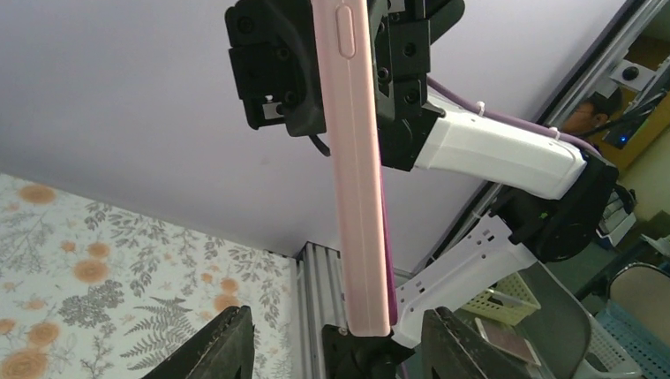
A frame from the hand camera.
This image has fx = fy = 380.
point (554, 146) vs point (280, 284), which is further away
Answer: point (280, 284)
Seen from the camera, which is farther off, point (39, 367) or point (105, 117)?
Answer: point (105, 117)
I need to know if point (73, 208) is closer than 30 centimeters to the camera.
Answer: no
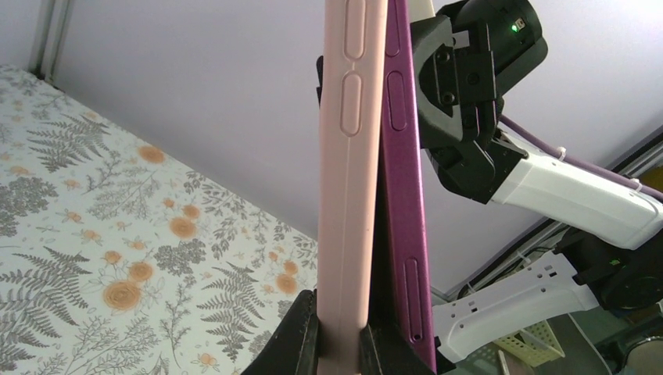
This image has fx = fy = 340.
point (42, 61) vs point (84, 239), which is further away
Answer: point (42, 61)
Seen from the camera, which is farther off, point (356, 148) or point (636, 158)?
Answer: point (636, 158)
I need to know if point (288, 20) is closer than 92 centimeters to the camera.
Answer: yes
